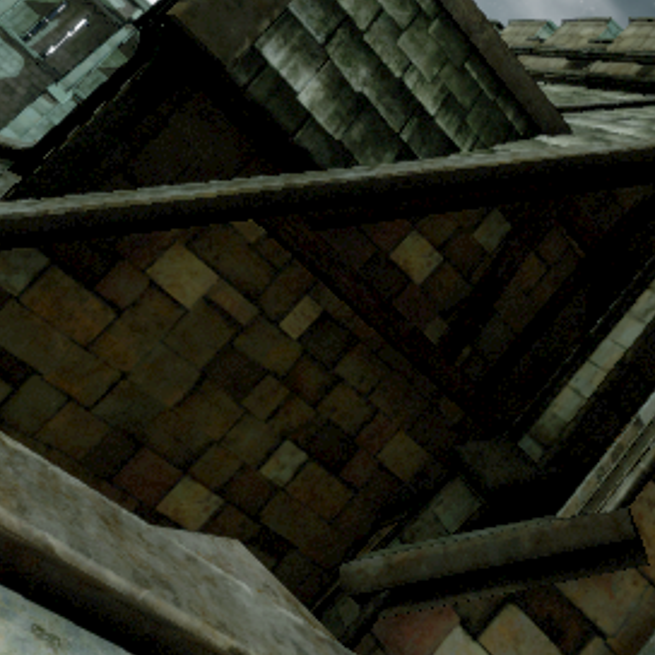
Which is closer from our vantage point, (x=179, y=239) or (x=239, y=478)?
(x=179, y=239)

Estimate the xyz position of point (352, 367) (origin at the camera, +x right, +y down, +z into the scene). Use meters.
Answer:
(0.33, 0.38, 8.77)

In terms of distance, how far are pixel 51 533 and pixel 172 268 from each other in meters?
4.47

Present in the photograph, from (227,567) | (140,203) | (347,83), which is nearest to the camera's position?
(227,567)

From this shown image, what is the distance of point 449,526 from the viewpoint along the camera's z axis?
26.2 ft

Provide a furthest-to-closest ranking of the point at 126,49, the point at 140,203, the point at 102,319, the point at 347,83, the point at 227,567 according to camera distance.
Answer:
the point at 126,49
the point at 347,83
the point at 102,319
the point at 140,203
the point at 227,567

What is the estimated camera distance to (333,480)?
30.2 ft

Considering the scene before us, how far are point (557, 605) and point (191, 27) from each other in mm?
5805

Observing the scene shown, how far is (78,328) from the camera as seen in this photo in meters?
7.76

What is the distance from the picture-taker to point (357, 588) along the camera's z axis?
5.22 metres

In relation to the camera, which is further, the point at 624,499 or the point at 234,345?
the point at 234,345

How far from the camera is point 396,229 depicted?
8351mm

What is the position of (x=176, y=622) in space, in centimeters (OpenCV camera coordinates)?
(-58, 119, 379)

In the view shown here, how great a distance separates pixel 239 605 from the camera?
4.34 m

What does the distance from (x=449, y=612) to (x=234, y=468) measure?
399cm

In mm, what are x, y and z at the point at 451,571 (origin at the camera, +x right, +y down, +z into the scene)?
(804, 1449, 5078)

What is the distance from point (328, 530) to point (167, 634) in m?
5.75

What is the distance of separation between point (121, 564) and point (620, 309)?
6.19 metres

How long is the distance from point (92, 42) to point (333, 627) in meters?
30.9

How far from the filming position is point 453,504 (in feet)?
26.6

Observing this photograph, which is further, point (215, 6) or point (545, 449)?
point (545, 449)

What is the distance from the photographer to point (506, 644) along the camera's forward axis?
5032mm

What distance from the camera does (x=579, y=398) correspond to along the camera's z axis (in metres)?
8.08
